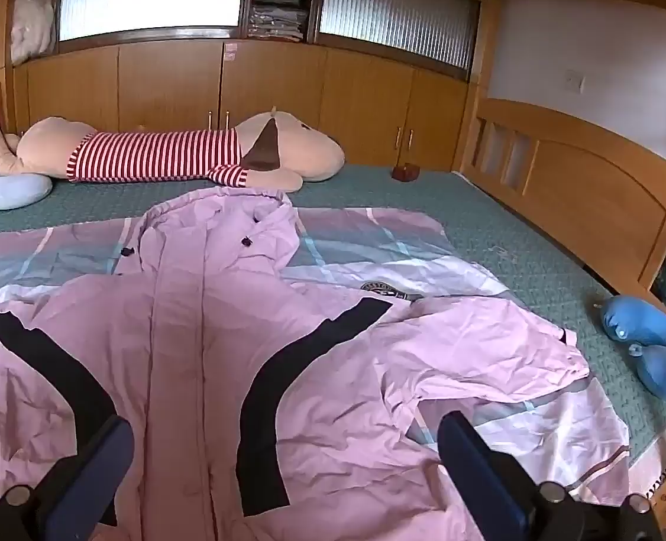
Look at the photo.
Question: What depth would a depth sensor at the camera report for the green mattress at (529, 258)?
Answer: Approx. 990mm.

Question: What depth would a depth sensor at the camera report for the point at (140, 42)?
Answer: Approx. 1029mm.

Question: What depth would a depth sensor at the camera report for the red-striped shirt at (156, 155)?
Answer: Approx. 985mm.

Question: What depth would a depth sensor at the camera report for the light blue cushion at (9, 188)?
Answer: Approx. 738mm.

Question: What depth would a depth sensor at the camera report for the point at (280, 16)?
Answer: Approx. 1344mm.

Question: What depth would a depth sensor at the camera report for the point at (311, 357)?
Answer: Approx. 439mm.

Question: please estimate depth for the point at (456, 514)
Answer: Approx. 245mm.

Question: What distance separates the point at (380, 81) from the camera?
Answer: Approx. 1401mm.

